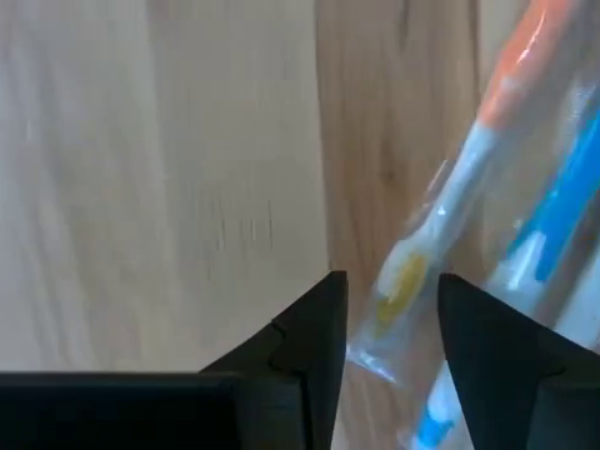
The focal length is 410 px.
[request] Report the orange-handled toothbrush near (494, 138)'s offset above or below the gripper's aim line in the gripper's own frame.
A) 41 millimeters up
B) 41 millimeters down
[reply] A
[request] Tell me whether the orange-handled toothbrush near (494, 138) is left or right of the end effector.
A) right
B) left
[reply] A
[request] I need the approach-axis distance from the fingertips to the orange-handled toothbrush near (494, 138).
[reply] 16 millimeters
